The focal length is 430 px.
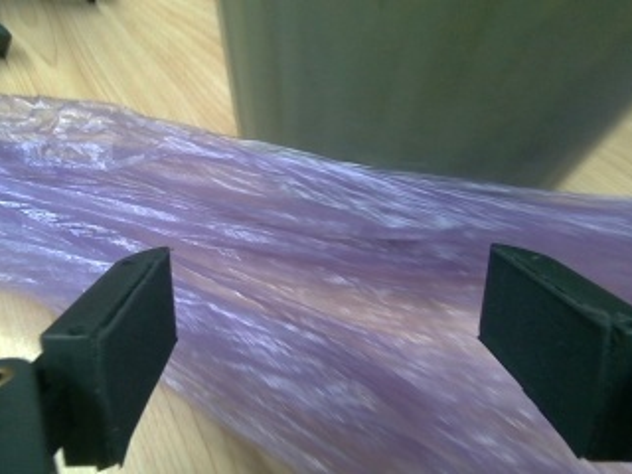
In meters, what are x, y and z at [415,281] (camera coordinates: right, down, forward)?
(0.037, 0.017, 0.163)

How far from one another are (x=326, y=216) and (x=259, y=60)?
6.3cm

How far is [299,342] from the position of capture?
13.0 cm

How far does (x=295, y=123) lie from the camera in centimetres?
16.5

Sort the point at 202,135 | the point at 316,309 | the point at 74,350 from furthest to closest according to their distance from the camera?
1. the point at 202,135
2. the point at 316,309
3. the point at 74,350

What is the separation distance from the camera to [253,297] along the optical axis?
147 millimetres

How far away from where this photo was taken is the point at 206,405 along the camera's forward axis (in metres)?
0.13

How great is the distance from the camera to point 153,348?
81 millimetres

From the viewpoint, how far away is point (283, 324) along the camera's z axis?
0.14 m

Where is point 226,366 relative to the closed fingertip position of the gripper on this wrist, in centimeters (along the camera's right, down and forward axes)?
(-2.8, 3.1, 1.0)

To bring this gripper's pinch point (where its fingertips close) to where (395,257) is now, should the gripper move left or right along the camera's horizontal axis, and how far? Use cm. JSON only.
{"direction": "right", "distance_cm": 2.9}

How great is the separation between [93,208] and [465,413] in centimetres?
15.5

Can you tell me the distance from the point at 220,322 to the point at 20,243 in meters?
0.09

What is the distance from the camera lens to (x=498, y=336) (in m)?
0.09

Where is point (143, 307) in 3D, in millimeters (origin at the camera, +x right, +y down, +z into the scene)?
(-32, 13, 77)

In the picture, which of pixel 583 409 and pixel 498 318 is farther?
pixel 498 318

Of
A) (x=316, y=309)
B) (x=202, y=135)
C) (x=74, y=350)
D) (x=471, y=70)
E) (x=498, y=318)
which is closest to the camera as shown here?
(x=74, y=350)

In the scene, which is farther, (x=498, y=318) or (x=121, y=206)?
(x=121, y=206)

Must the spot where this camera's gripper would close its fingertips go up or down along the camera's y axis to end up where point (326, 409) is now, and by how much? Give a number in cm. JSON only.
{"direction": "down", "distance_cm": 4.6}

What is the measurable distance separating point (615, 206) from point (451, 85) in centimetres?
11.5

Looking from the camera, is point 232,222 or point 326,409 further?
point 232,222

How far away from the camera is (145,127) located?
0.20 meters

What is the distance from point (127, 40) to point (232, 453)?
0.23 meters

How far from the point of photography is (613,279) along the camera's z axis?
0.17 metres

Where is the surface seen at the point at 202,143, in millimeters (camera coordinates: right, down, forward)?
(-51, -42, 189)

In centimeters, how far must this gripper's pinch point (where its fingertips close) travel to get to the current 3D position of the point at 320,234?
5.7
